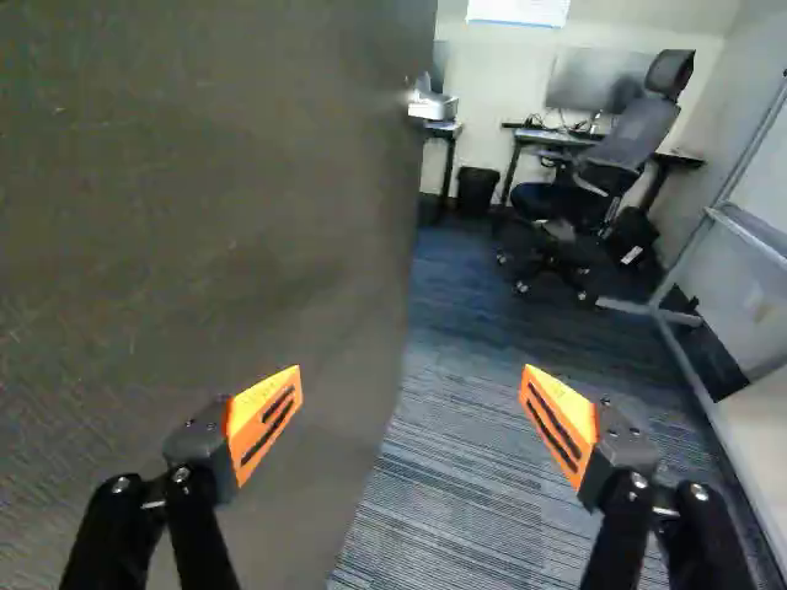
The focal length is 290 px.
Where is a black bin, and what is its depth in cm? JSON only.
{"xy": [477, 191], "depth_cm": 265.2}
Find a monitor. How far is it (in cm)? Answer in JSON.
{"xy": [584, 80], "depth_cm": 211.4}
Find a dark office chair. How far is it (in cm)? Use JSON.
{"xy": [621, 141], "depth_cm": 157.1}
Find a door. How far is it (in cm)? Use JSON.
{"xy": [208, 221], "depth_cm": 18.9}
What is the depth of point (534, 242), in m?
2.456
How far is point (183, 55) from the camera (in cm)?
15.0
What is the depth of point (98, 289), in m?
0.139
